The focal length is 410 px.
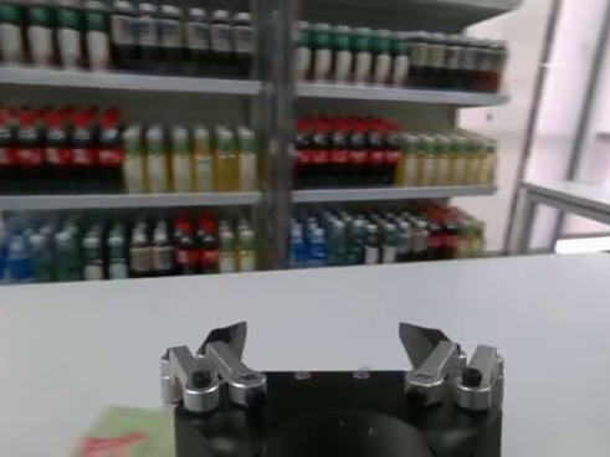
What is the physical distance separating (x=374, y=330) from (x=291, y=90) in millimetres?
965

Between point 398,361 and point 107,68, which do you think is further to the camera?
point 107,68

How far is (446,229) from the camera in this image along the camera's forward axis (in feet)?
5.495

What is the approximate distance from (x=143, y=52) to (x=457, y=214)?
4.399 ft

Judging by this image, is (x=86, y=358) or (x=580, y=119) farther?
(x=580, y=119)

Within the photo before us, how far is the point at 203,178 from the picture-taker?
4.450 feet

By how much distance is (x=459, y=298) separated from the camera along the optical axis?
0.576m

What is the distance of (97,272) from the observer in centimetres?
131.9

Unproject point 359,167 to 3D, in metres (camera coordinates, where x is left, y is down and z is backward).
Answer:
(-0.201, -0.226, -1.519)

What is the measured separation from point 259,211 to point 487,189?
935 millimetres

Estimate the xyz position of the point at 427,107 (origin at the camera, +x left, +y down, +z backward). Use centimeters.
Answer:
(-55.8, -54.9, -187.5)

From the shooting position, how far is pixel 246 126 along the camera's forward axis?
1.620 metres

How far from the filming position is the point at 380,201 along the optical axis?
184.8cm

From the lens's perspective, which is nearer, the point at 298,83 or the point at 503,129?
the point at 298,83

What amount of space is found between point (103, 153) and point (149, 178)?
15.2 cm

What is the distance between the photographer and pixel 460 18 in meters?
1.707

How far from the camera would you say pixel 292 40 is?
1215 millimetres

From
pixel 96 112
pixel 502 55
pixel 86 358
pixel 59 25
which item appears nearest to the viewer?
pixel 86 358

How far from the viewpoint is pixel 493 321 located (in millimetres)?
523

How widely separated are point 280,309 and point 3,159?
1118 mm

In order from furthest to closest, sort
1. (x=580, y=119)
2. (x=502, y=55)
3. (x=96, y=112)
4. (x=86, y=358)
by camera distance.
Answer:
1. (x=580, y=119)
2. (x=502, y=55)
3. (x=96, y=112)
4. (x=86, y=358)

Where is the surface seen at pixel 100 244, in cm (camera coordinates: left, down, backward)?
(67.2, 5.1, -132.7)

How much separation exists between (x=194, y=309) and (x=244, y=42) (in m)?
1.069
